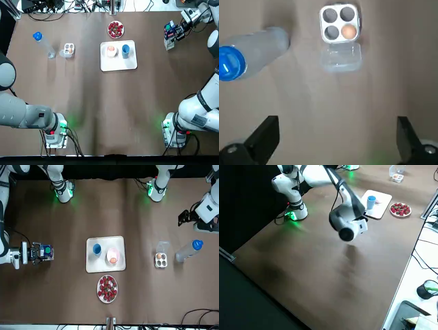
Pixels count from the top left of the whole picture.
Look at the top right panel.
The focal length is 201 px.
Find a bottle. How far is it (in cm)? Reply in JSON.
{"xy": [240, 57], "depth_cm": 36.1}
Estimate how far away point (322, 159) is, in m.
0.674
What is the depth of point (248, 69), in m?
0.378
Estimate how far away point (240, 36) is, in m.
0.410
